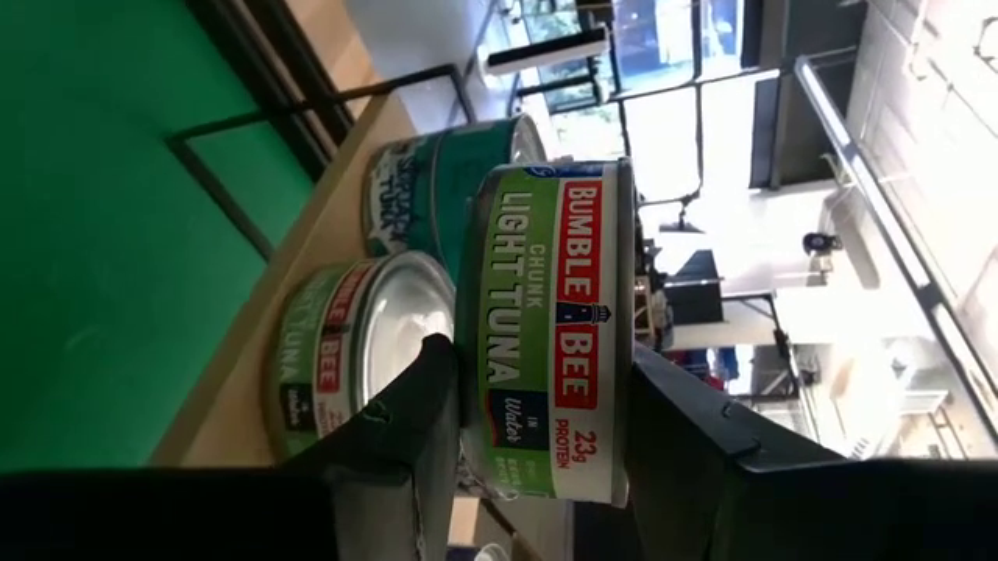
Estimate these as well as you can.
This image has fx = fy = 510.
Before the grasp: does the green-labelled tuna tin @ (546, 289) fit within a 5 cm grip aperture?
yep
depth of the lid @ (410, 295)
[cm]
roughly 17.1 cm
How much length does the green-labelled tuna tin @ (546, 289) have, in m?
roughly 0.069 m
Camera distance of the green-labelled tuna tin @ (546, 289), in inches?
roughly 3.7 in
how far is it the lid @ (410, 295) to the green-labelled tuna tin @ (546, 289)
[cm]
roughly 8.6 cm
